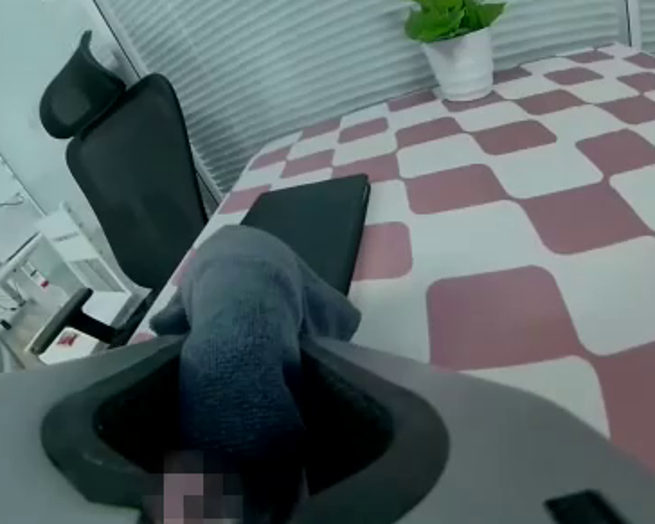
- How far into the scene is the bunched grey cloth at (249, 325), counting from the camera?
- 9.3 cm
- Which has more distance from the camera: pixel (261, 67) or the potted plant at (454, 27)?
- Pixel (261, 67)
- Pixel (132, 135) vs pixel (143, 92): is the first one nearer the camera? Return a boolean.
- False
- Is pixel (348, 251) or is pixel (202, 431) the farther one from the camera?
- Pixel (348, 251)
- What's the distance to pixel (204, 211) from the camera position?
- 52.2 cm
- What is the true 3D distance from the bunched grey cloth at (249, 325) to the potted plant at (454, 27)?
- 41.5 cm
